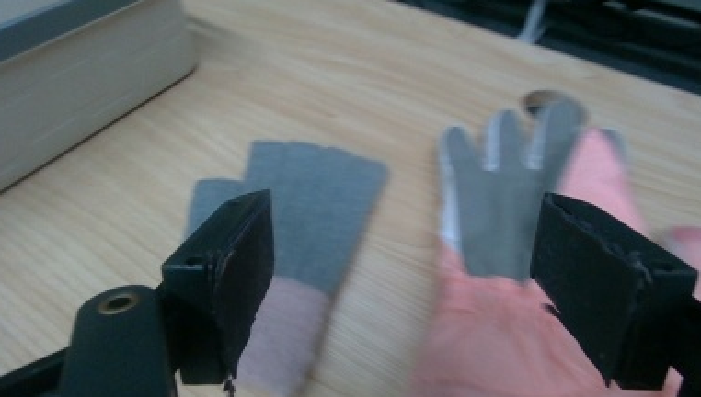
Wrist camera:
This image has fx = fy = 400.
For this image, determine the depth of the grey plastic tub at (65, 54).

I'd say 246 mm.

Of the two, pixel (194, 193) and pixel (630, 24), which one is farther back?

Pixel (630, 24) is the farther one.

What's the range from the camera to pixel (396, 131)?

295 mm.

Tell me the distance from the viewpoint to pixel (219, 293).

Depth: 68 mm.

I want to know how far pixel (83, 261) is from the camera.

Its depth is about 227 mm.

